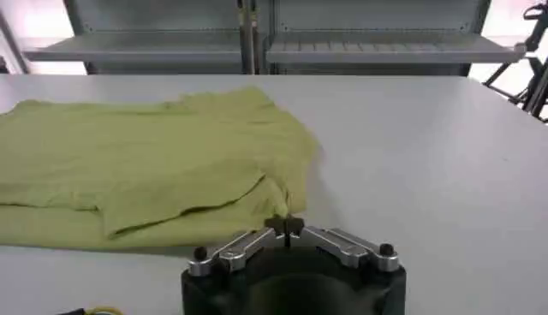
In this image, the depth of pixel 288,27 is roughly 34 inches.
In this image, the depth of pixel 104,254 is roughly 10 inches.
